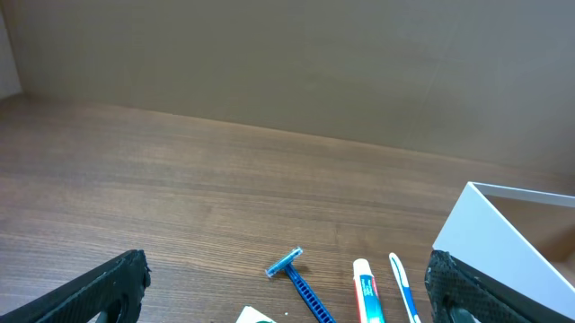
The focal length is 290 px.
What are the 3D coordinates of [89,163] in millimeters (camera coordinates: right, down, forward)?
(-288, 2, 417)

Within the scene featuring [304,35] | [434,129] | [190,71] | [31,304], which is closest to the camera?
[31,304]

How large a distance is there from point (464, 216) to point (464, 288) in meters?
0.291

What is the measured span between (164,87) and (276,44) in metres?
0.243

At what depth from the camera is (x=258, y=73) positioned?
572mm

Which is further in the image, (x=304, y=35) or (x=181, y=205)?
(x=304, y=35)

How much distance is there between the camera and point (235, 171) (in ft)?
1.505

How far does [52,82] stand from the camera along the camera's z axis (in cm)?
59.4

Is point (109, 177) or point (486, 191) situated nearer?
point (486, 191)

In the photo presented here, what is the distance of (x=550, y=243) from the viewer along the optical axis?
0.369m

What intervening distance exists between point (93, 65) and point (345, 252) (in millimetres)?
590

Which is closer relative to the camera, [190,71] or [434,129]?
[190,71]

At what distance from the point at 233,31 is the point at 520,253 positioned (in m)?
0.525

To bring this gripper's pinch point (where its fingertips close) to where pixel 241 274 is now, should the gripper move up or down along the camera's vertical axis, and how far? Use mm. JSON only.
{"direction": "down", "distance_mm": 81}

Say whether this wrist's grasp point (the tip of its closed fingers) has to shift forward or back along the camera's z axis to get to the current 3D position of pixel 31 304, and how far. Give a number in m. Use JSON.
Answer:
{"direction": "back", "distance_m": 0.035}

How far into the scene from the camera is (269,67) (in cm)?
56.6

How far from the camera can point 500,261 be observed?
0.266m

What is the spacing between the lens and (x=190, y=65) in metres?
0.568

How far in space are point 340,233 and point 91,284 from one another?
32.9 cm

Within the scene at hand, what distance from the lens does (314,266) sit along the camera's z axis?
1.044 ft

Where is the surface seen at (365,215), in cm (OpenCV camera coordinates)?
(10.8, 7.6, 41.3)

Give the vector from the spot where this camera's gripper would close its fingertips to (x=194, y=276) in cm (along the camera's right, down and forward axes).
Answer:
(-9.1, 7.8, 18.8)

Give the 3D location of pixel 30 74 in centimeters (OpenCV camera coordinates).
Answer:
(-52.3, -17.9, 58.6)

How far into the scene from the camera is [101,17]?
20.85 inches

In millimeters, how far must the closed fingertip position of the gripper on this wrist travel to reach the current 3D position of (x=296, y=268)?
231

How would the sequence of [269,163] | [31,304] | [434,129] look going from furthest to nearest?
[434,129] → [269,163] → [31,304]

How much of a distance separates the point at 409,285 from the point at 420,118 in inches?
15.63
